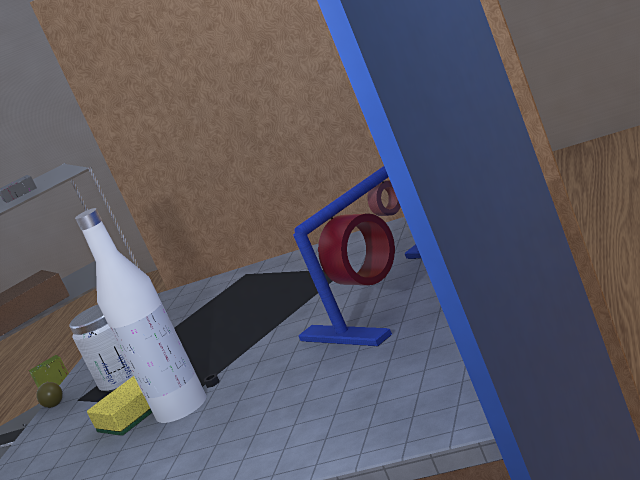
closer to camera (the surface at (374, 109) vs the ball at (49, 394)): the surface at (374, 109)
nearest pick (the surface at (168, 469), the surface at (357, 266)): the surface at (168, 469)
distance camera to the sponge at (120, 409): 1.63 m
the surface at (111, 285) camera distance: 1.55 m
